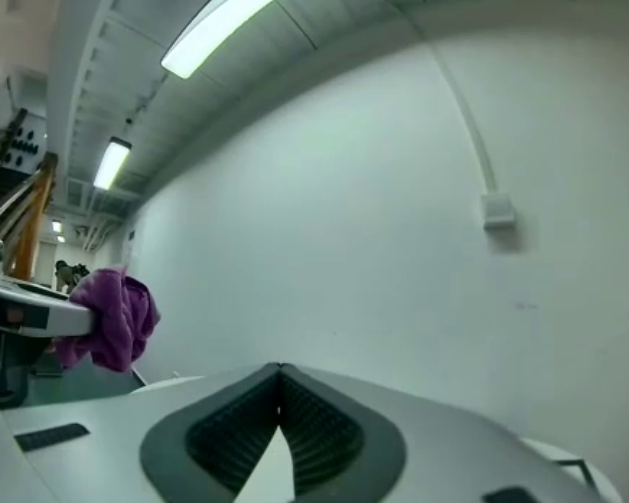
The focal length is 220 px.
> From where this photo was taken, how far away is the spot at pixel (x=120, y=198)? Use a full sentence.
The spot at pixel (x=120, y=198) appears at a camera distance of 2.56 m.
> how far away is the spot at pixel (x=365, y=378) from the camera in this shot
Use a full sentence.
The estimated depth of the spot at pixel (x=365, y=378) from the camera is 0.63 m.
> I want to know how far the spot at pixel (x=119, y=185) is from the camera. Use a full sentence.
The depth of the spot at pixel (x=119, y=185) is 2.28 m.
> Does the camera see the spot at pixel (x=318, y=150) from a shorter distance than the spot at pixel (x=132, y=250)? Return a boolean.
True
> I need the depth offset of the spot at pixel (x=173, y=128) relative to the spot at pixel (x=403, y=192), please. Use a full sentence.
The offset in depth of the spot at pixel (x=173, y=128) relative to the spot at pixel (x=403, y=192) is 0.95 m.
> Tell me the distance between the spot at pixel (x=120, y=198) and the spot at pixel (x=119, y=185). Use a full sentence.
As the crow flies, the spot at pixel (x=120, y=198) to the spot at pixel (x=119, y=185) is 0.41 m.
